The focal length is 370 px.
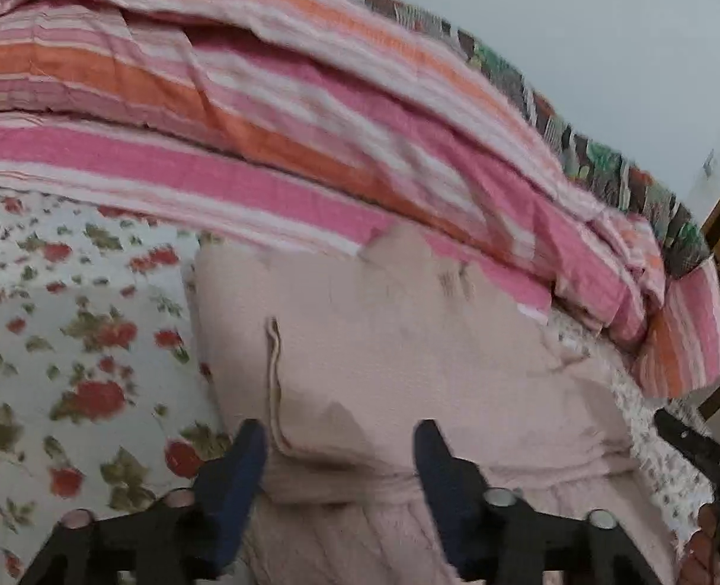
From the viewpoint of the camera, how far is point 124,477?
0.098 meters

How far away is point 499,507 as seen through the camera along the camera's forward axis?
6.7 cm

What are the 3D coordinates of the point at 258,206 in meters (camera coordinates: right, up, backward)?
(-0.083, 0.073, -0.288)

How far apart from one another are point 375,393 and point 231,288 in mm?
90

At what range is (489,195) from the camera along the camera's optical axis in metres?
0.368

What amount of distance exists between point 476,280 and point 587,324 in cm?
33.0

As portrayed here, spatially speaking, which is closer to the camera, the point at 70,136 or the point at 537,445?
the point at 537,445

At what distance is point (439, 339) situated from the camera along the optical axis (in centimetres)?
26.0

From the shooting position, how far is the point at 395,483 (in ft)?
0.467

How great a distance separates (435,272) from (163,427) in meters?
0.268

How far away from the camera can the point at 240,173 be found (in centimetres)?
30.7

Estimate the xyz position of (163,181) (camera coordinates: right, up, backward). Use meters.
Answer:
(-0.156, 0.094, -0.255)

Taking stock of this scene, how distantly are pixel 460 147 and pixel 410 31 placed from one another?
16.3cm

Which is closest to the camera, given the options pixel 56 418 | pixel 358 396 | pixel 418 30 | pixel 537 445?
pixel 56 418

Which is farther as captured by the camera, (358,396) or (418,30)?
(418,30)

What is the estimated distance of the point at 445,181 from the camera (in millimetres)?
356

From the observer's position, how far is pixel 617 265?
0.475 m
